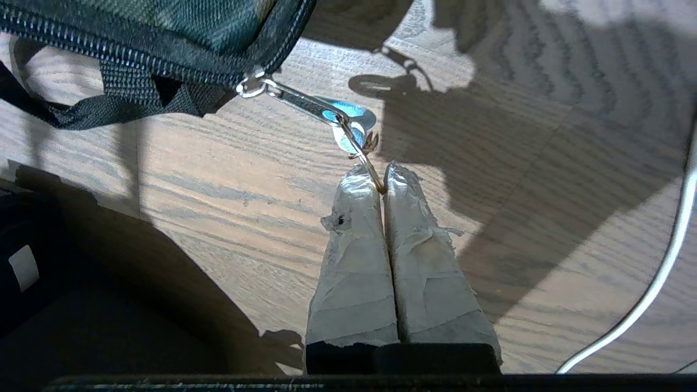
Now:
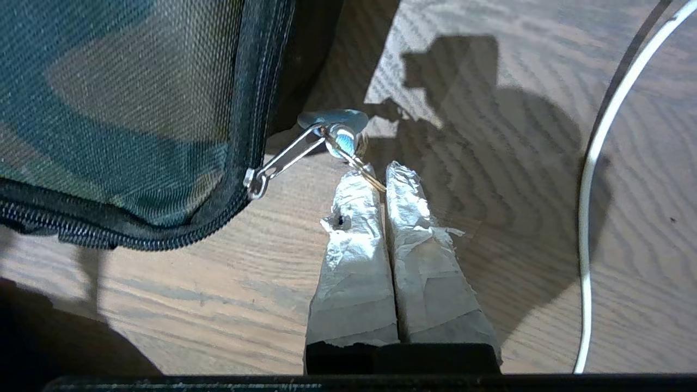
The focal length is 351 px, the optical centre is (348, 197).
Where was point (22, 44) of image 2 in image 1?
out of view
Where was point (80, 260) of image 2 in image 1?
[119, 153]
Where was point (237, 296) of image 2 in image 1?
[283, 195]
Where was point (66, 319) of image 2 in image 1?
[111, 218]
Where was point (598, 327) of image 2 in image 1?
[690, 242]
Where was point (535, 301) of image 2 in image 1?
[619, 208]
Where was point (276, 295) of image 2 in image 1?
[325, 195]
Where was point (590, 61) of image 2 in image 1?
out of view
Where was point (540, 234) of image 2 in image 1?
[644, 124]
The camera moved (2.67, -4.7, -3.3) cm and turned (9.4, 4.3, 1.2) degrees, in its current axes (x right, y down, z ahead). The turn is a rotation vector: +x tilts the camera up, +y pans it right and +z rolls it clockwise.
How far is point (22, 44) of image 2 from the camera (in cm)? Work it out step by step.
In image 1: out of view, so can't triangulate
Estimated depth: about 9.7 cm
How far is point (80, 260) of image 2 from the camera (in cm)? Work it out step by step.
In image 1: (119, 153)
Lens distortion: small
Without the rotation = (119, 153) rotated by (-9.4, -4.3, -1.2) degrees = (81, 215)
Disparity in y = 215 - 260 = -45 px
Pixels from centre = 215 - 197 = 18 px
Depth = (focal length * move down - pixels from centre * move ahead) / disparity = (351 * (-4.7) - 18 * (-3.3)) / (-45) = (-1649.7 - (-59.4)) / (-45) = -1590.3 / (-45) = 35.3 cm
